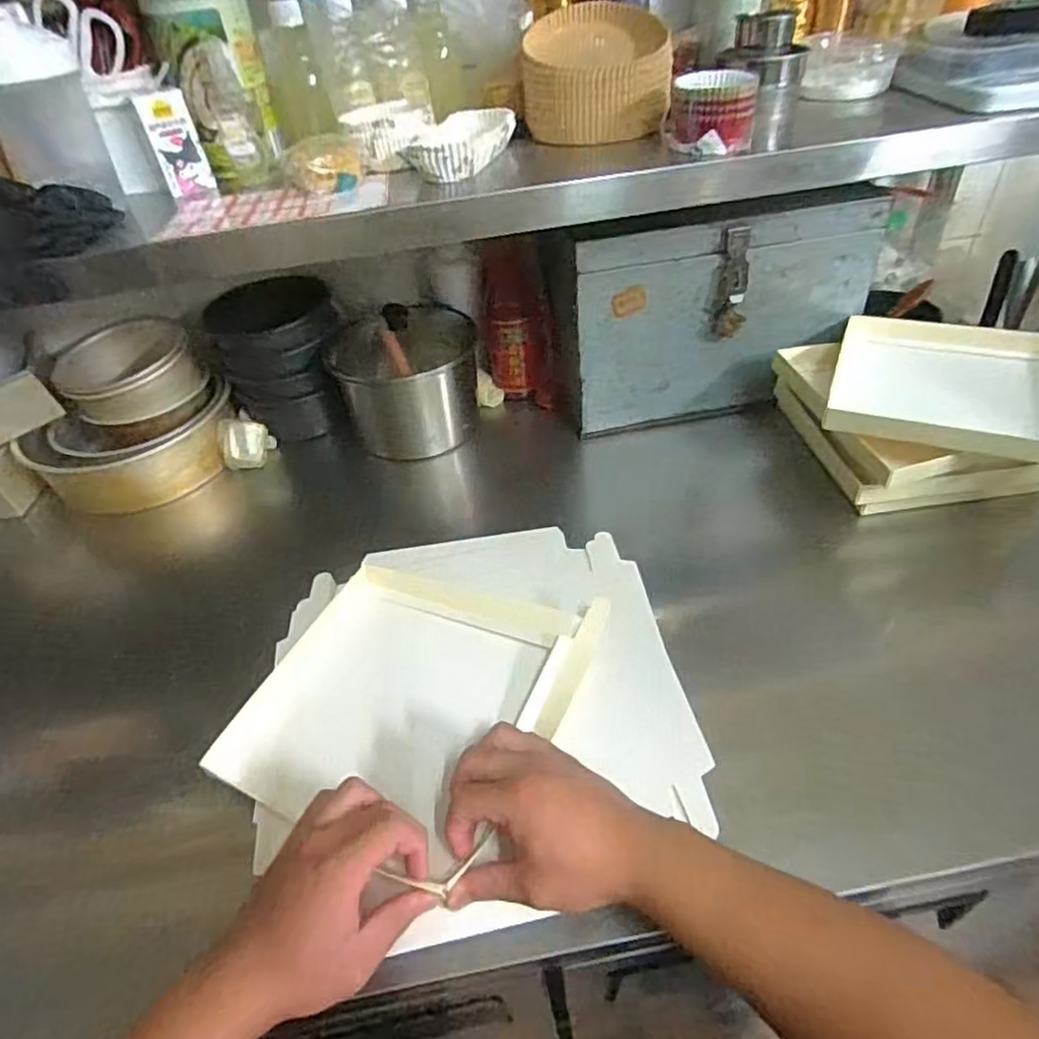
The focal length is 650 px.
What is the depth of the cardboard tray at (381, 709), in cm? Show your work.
Opposite edges: (202, 765), (608, 604)
Actual span ≈ 36.8 cm
Apparent span = √((608 - 202)² + (765 - 604)²) = 437 px
Distance = focal length × actual span / apparent span = 650 × 36.8 / 437 = 54.7 cm
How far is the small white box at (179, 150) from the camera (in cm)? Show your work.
Opposite edges: (154, 91), (199, 199)
Actual span ≈ 11.8 cm
Apparent span = √((199 - 154)² + (199 - 91)²) = 117 px
Distance = focal length × actual span / apparent span = 650 × 11.8 / 117 = 65.6 cm
